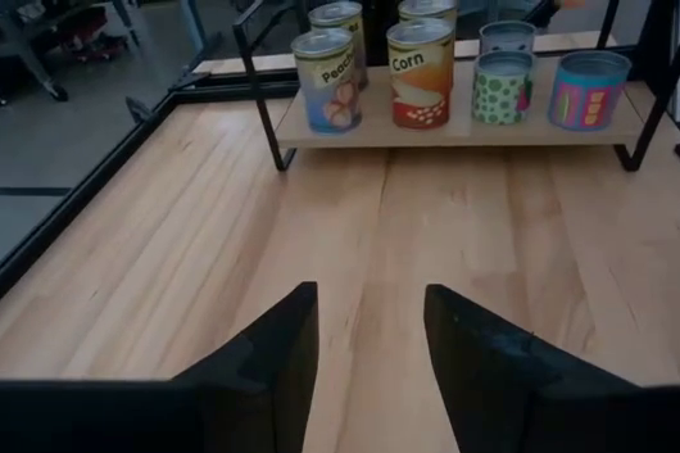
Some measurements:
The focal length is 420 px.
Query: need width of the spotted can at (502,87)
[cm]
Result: 6.0 cm.
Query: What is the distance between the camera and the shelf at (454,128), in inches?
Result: 18.6 in.
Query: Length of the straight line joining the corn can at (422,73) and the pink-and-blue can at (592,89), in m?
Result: 0.165 m.
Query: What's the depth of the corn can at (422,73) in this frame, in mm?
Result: 431 mm.
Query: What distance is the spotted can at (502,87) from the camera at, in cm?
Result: 43.6 cm.
